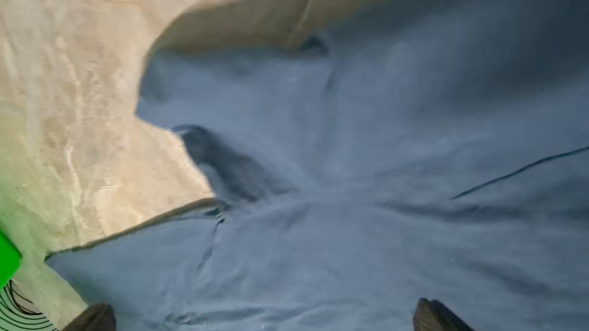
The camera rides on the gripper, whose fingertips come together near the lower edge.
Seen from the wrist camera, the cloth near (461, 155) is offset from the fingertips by 8 cm to the right.
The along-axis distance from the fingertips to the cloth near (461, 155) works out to 5 cm.
